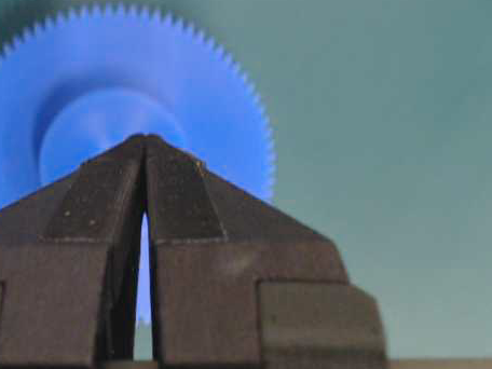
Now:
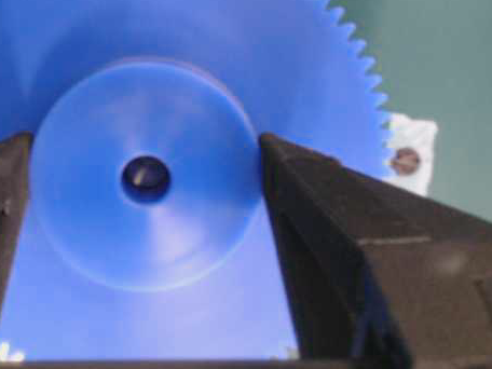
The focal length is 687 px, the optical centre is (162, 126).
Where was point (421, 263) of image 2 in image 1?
on the gripper
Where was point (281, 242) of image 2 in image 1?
on the gripper
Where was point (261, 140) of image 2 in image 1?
moved
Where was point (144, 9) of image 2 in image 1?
out of view
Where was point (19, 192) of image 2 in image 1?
moved
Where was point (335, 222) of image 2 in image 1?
on the gripper
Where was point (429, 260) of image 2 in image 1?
on the gripper
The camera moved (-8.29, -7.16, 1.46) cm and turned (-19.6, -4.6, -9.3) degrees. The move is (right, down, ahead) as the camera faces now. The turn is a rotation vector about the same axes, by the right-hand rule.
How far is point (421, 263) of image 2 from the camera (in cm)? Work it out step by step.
In image 1: it moves with the camera, so can't triangulate
Depth ≈ 9.0 cm
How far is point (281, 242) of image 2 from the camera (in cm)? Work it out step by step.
In image 1: it moves with the camera, so can't triangulate
Depth ≈ 14.8 cm
